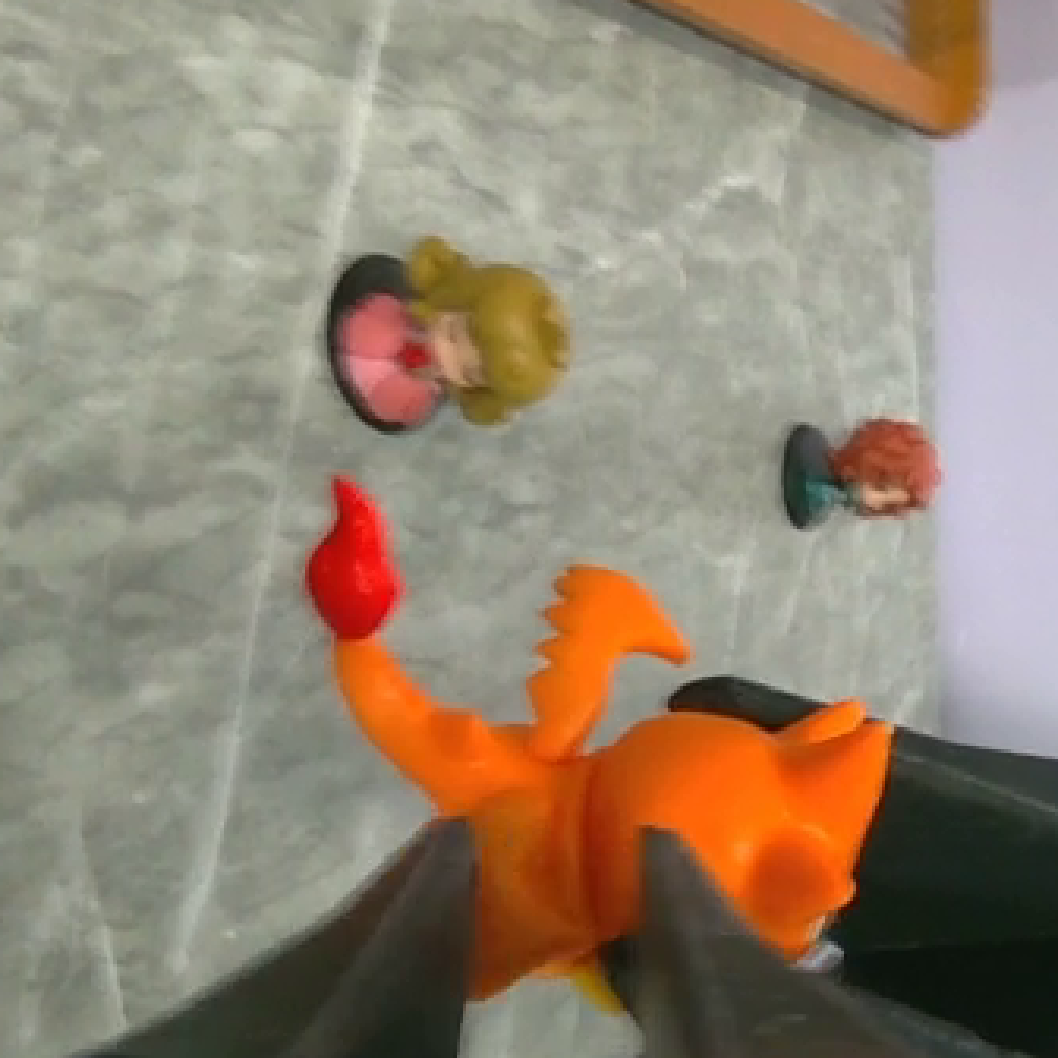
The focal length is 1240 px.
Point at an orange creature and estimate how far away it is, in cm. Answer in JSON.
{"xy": [773, 807], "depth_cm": 16.1}
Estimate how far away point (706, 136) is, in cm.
45.7
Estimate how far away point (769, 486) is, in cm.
51.3
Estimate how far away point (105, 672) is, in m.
0.269
